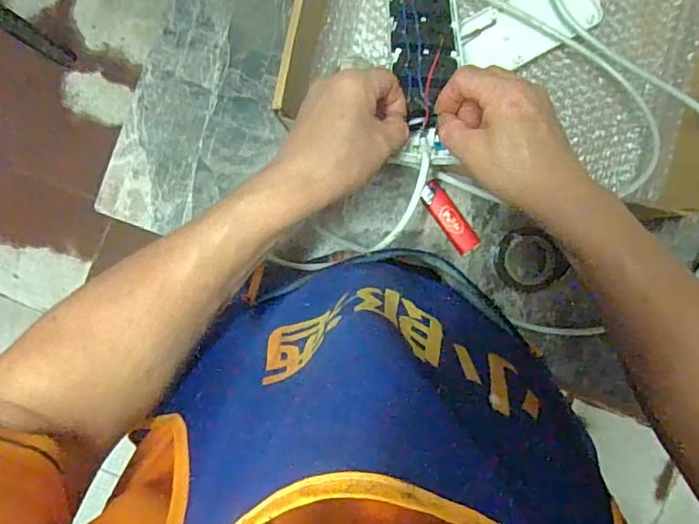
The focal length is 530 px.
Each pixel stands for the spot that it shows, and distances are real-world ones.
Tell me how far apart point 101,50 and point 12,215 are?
17.44 inches

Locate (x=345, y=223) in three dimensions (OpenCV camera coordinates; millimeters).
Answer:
(-3, -39, 535)

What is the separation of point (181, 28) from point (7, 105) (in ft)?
3.14

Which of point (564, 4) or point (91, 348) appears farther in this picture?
point (564, 4)

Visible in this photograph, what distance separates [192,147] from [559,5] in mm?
389

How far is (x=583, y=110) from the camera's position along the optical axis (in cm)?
51.0

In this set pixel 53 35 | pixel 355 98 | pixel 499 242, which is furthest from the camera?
pixel 53 35

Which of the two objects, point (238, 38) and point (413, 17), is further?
point (238, 38)

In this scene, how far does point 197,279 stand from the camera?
319 millimetres

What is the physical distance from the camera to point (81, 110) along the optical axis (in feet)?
4.15

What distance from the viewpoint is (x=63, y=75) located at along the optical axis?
1246 millimetres

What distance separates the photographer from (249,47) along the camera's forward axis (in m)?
0.53

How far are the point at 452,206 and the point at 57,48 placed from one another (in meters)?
1.15

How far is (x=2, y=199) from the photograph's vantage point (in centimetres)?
126.0

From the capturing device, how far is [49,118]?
4.127 feet

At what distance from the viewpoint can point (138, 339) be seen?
30.2 centimetres

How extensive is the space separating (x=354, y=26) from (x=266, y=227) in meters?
0.28

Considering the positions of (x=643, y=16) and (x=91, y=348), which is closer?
(x=91, y=348)

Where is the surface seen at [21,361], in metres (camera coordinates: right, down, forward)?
(-0.169, 0.051, 0.277)

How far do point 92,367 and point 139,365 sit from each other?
1.01 inches

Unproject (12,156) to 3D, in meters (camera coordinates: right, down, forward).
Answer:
(-0.797, -0.251, 1.262)

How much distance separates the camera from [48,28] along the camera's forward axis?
48.13 inches

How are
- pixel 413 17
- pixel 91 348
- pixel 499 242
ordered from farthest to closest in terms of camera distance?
pixel 499 242
pixel 413 17
pixel 91 348
